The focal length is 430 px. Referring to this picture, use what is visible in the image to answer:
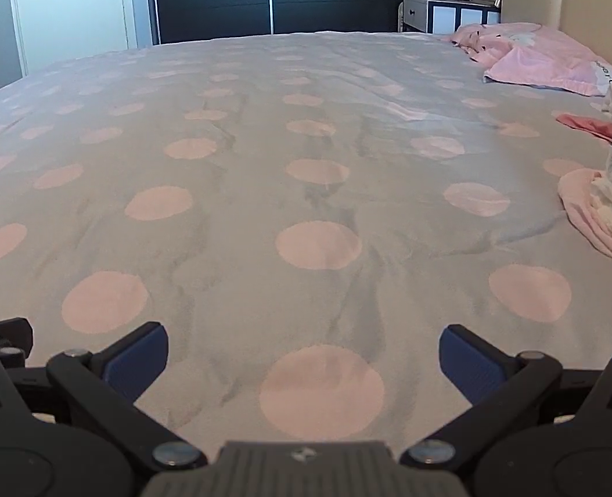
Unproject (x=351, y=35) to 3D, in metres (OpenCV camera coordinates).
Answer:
(0.163, -0.764, 1.426)

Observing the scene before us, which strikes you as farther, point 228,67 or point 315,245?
point 228,67

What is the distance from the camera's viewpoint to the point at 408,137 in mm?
573

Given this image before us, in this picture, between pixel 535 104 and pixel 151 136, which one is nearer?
pixel 151 136

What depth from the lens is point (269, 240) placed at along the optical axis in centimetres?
37.5

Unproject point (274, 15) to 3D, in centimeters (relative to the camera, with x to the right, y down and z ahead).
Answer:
(-18.4, -134.2, 225.3)

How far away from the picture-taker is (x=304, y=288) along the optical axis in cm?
32.3

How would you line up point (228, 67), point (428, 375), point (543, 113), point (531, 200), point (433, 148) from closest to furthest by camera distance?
point (428, 375), point (531, 200), point (433, 148), point (543, 113), point (228, 67)

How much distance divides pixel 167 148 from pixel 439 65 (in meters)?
0.779

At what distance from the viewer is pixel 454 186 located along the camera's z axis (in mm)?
452

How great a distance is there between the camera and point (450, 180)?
1.519 feet

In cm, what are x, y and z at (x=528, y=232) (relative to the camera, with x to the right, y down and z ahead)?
(20.9, -1.3, 37.2)

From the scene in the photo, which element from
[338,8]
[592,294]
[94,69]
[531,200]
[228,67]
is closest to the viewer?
[592,294]

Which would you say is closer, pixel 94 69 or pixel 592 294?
pixel 592 294

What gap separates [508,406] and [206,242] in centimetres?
32.8

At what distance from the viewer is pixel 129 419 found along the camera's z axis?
0.065 metres

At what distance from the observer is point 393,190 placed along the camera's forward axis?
44.6cm

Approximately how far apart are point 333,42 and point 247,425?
4.304 feet

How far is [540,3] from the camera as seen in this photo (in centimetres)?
120.0

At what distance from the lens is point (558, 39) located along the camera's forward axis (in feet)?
3.337

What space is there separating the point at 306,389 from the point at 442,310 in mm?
115

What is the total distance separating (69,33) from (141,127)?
2255 mm

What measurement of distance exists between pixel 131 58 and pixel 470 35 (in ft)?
3.634
